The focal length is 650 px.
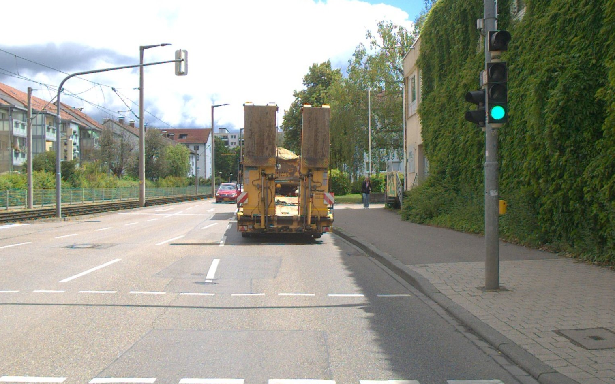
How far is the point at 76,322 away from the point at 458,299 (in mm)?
4815

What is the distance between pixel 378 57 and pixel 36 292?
1604 inches

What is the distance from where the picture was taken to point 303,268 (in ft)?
41.0

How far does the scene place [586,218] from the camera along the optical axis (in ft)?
39.2

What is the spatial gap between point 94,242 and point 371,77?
37959mm

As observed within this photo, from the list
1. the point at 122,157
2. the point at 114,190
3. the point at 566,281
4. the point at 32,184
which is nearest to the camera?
the point at 566,281

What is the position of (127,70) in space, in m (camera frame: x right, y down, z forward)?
(-7.39, -4.75, 26.69)

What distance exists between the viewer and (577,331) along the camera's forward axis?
263 inches

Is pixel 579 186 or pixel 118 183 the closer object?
pixel 579 186

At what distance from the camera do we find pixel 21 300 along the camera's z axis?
8724 millimetres

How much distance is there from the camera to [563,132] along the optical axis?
12524 mm

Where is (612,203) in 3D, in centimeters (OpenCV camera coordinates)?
(503, 17, 1082)

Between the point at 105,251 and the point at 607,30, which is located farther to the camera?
the point at 105,251

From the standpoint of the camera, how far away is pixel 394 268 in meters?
12.2

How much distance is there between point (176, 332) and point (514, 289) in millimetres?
4775

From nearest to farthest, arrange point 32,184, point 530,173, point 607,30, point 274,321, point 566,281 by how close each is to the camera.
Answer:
point 274,321 → point 566,281 → point 607,30 → point 530,173 → point 32,184

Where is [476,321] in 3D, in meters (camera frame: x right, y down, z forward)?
(1.92, 1.41, 7.49)

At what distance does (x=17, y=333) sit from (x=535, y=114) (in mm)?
10744

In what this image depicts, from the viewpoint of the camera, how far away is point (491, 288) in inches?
364

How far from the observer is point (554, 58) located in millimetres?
13299

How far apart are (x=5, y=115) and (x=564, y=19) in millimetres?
60005

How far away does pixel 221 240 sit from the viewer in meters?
18.5

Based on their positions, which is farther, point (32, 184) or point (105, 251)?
point (32, 184)
